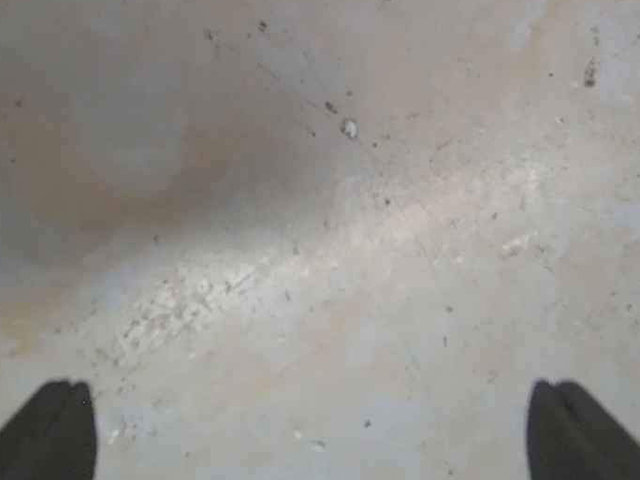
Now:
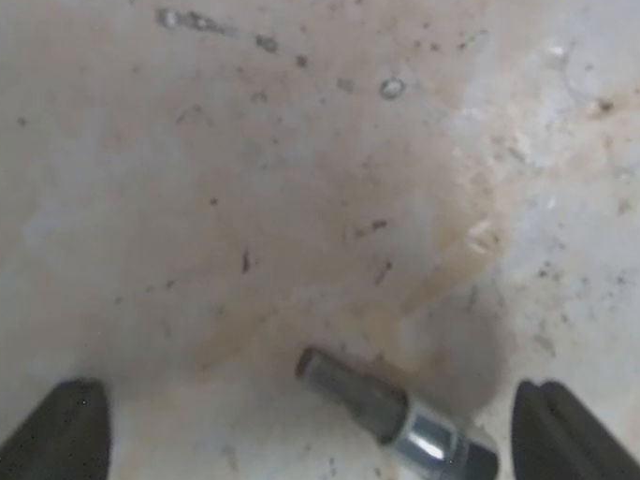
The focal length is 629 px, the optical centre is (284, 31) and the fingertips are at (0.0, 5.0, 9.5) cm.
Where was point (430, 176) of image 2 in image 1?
out of view
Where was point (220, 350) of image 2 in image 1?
out of view
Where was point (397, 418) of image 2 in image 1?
out of view
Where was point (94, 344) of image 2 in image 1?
out of view
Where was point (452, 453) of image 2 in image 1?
out of view
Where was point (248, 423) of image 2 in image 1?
[609, 11]
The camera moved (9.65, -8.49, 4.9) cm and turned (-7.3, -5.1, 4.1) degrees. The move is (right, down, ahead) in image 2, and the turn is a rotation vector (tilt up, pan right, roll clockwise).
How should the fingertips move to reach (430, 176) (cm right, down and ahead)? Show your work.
Match in image 1: out of view, so can't triangulate
Depth ≈ 8.8 cm
Right of the camera = (x − centre x) × depth / focal length = (430 − 284) × 8.8 / 629 = 2.0 cm
Down from the camera = (y − centre y) × depth / focal length = (176 − 31) × 8.8 / 629 = 2.0 cm
From the fingertips = (right, down, depth) − fingertips = (2.0, 2.0, 8.8) − (0.0, 5.0, 9.5) = (2.0, -3.0, -0.7) cm
Would closing now pinch that exact spot? no
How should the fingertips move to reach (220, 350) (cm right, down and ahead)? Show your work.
Match in image 1: out of view, so can't triangulate
Depth ≈ 9.0 cm
Right of the camera ≈ -0.9 cm
Down from the camera ≈ 4.3 cm
From the fingertips = (right, down, depth) − fingertips = (-0.9, 4.3, 9.0) − (0.0, 5.0, 9.5) = (-0.9, -0.7, -0.5) cm
Would closing now pinch that exact spot? yes
